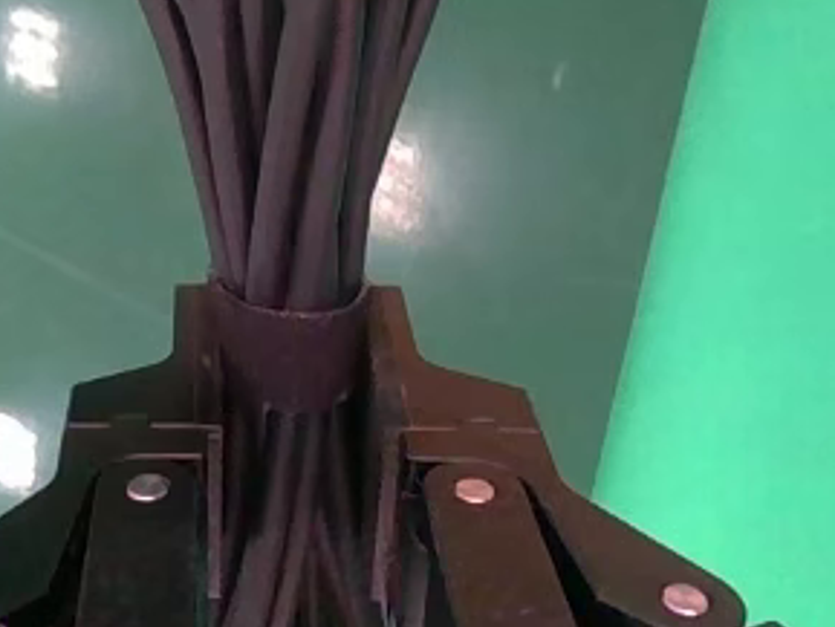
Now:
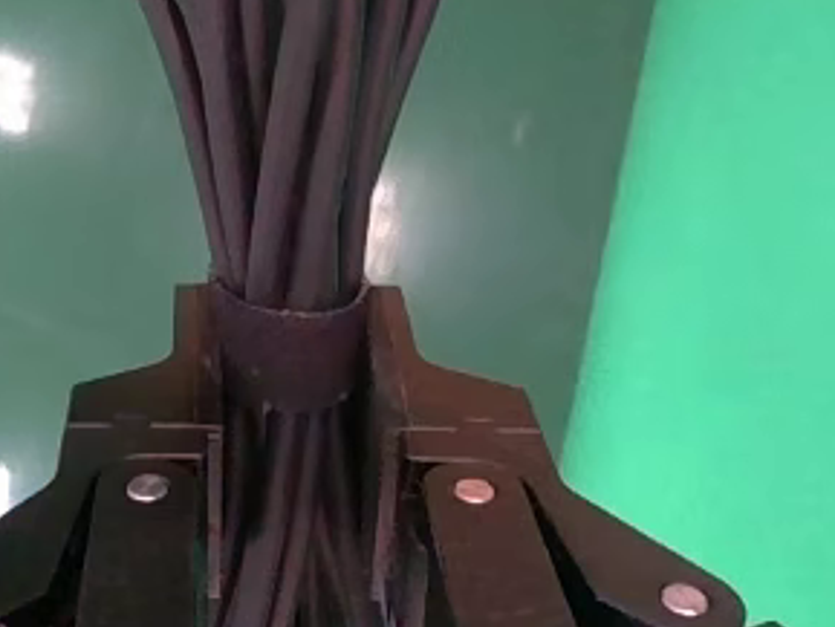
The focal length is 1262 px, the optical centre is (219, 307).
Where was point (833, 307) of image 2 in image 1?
out of view
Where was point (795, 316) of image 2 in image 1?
out of view
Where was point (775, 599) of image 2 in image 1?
out of view
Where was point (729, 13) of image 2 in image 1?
out of view
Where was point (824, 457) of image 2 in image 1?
out of view
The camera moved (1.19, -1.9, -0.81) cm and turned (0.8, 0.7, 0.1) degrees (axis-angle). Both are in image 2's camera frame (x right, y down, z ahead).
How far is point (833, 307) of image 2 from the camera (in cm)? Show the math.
Same point in image 1: out of view, so can't triangulate
Depth ≈ 39.4 cm
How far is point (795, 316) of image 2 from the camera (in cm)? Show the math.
Same point in image 1: out of view, so can't triangulate
Depth ≈ 40.3 cm
